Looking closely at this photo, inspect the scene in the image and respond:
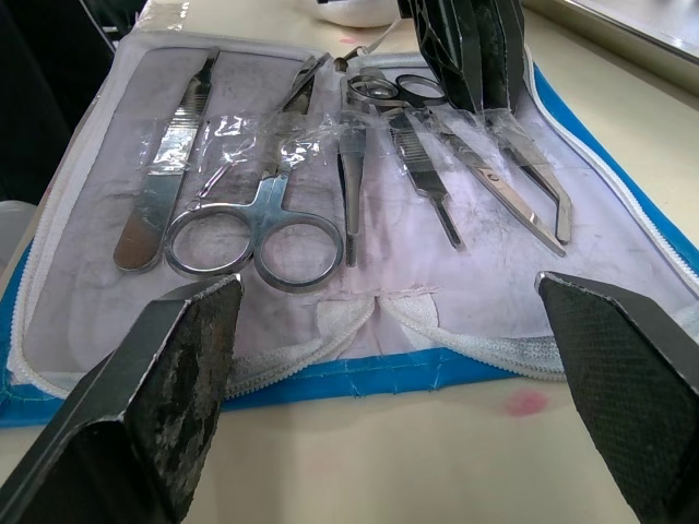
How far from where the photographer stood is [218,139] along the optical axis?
0.446 feet

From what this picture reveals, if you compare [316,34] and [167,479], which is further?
[316,34]

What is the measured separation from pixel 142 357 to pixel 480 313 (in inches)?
2.78

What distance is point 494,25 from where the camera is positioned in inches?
5.88

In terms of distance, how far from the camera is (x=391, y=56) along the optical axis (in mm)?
183

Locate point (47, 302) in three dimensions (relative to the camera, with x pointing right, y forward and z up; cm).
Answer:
(-6.5, 9.2, -1.0)

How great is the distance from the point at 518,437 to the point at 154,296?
0.08m

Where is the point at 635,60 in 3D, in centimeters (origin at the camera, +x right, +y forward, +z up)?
(13.6, 19.9, 9.3)

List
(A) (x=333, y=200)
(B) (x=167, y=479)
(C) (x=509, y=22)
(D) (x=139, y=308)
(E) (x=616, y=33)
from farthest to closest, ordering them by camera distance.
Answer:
(E) (x=616, y=33), (C) (x=509, y=22), (A) (x=333, y=200), (D) (x=139, y=308), (B) (x=167, y=479)

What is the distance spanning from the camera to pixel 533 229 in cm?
11.4

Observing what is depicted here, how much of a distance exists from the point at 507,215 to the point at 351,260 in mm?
46

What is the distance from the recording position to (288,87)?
0.527 feet

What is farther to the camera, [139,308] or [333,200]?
[333,200]

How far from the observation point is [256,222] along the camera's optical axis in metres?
0.11

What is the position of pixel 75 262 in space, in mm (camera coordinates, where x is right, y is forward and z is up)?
(-64, 100, -1)

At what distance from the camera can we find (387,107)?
0.15 m

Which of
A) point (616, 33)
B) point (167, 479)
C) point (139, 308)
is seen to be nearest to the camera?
point (167, 479)

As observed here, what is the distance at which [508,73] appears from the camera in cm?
15.3

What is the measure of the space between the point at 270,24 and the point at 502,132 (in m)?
0.14

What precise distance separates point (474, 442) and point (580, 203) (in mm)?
79

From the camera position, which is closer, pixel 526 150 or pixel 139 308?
pixel 139 308

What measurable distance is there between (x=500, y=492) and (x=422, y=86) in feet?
0.46

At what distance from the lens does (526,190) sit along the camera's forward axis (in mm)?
125
